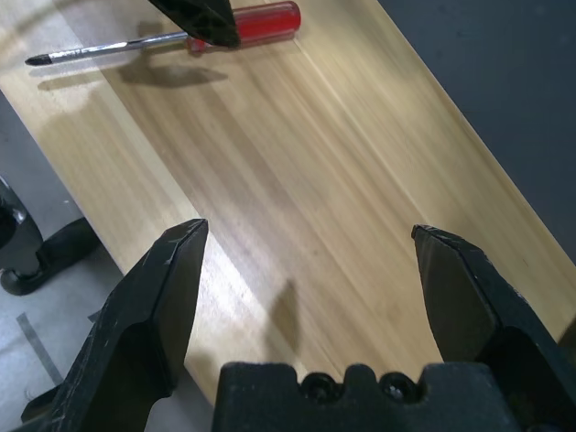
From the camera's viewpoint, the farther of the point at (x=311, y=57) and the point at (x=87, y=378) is the point at (x=311, y=57).
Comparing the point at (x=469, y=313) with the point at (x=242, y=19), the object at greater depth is the point at (x=242, y=19).
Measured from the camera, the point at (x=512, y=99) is 27.3 cm away.
